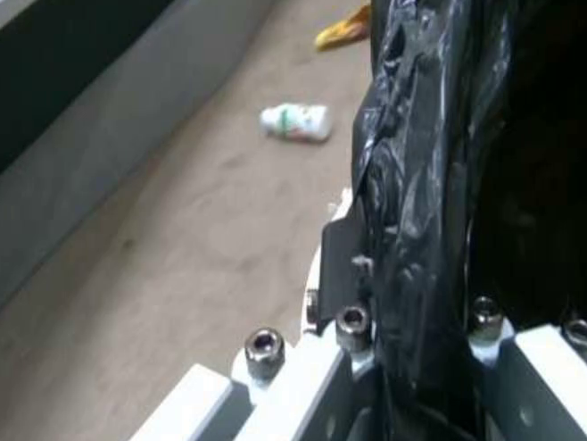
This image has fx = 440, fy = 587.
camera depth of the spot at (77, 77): 0.737m
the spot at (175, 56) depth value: 0.909m
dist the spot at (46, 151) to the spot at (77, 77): 0.105m
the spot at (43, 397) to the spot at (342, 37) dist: 0.775m
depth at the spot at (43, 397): 0.617m
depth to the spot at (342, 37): 1.000m
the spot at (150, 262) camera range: 0.722m
